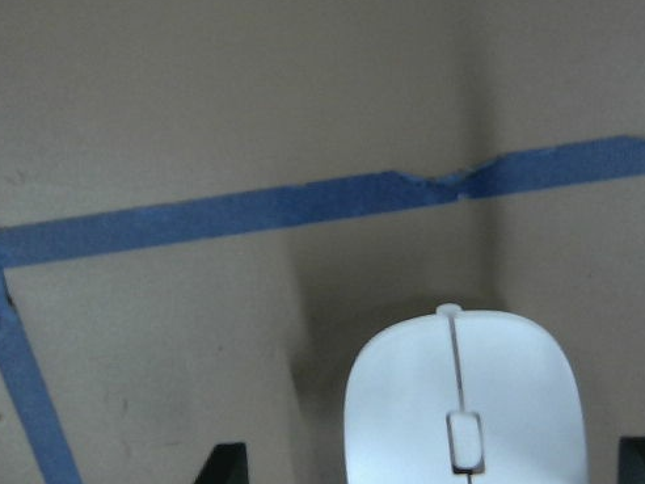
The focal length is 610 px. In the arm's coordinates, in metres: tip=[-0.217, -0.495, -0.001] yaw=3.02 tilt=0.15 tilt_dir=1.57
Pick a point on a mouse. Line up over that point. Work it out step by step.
Mouse: at (464, 430)
Spot straight below the gripper: (429, 453)
Offset right in the picture ≈ 0.007 m
Offset up in the picture ≈ 0.018 m
Picture right, in the arm's axes = (cos(yaw), sin(yaw)) = (cos(3.02), sin(3.02)) = (-0.993, 0.121)
Picture up, in the arm's axes = (-sin(yaw), cos(yaw)) = (-0.121, -0.993)
Move = offset right × picture right + offset up × picture up = 0.007 × (-0.993, 0.121) + 0.018 × (-0.121, -0.993) = (-0.009, -0.017) m
New position = tip + move = (-0.217, -0.495) + (-0.009, -0.017) = (-0.226, -0.512) m
Length of the move = √((-0.009)² + (-0.017)²) = 0.019 m
Already lined up (within 0.02 m)? 0.019 < 0.02, so yes
